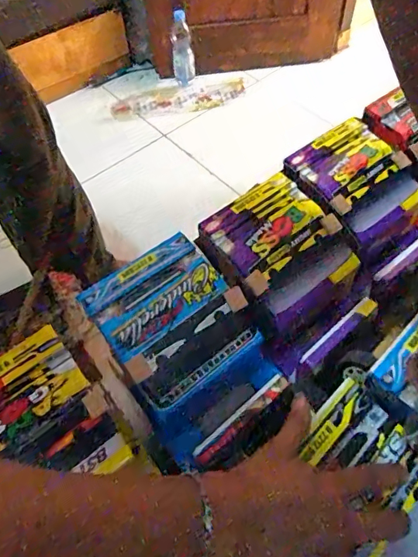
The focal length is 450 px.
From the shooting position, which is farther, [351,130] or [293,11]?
[293,11]

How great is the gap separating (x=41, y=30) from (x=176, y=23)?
0.367m

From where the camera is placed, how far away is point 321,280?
1.734 feet

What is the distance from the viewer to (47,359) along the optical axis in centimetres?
47.1

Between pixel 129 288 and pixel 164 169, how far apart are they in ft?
2.789

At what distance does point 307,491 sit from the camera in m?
0.397

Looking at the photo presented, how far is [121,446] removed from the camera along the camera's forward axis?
0.460 metres

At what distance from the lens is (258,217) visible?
55.3 cm

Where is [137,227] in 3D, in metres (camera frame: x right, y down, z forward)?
(-0.198, -0.149, 1.267)

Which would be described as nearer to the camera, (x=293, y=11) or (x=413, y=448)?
(x=413, y=448)

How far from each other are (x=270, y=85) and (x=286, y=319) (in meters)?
1.101

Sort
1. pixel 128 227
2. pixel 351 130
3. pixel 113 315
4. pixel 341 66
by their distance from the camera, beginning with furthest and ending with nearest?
1. pixel 341 66
2. pixel 128 227
3. pixel 351 130
4. pixel 113 315

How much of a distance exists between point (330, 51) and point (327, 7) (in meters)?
0.169

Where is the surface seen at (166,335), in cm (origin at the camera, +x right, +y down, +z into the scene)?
(-4.3, 5.6, 48.7)

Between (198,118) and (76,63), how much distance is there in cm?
40.2

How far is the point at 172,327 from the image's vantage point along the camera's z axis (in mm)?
491

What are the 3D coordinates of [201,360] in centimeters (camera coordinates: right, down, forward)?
(-0.7, 8.3, 49.4)

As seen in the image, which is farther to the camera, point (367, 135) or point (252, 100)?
point (252, 100)

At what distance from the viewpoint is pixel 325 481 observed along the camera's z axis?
15.77 inches

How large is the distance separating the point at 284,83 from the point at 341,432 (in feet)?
4.131

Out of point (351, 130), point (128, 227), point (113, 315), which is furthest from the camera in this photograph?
point (128, 227)

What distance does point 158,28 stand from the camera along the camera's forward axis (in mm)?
1295

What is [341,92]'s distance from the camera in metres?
1.424
